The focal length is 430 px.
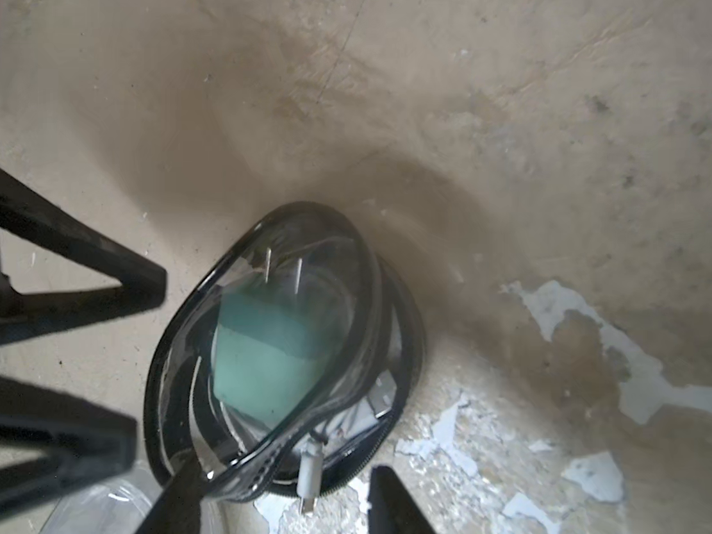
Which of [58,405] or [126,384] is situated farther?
[126,384]

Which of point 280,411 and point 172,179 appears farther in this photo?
point 172,179

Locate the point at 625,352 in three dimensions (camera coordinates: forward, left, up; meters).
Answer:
(0.151, -0.081, -0.024)

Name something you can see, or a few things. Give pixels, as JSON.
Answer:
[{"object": "mint plug", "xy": [272, 360]}]

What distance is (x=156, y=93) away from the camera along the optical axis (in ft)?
0.75

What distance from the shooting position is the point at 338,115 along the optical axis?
189 mm

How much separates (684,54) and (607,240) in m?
0.06

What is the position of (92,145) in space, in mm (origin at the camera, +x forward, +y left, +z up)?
(243, 165, 71)

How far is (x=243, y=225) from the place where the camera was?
0.20 meters

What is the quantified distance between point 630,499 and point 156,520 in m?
0.14

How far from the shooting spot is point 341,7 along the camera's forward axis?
19.2 cm

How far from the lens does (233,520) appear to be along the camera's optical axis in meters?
0.19

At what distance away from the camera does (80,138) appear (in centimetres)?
24.8

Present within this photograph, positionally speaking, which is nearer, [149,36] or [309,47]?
[309,47]

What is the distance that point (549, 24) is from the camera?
0.540ft

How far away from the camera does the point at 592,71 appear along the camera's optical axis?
15.9 cm

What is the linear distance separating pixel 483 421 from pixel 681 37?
131mm

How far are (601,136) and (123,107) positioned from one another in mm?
238
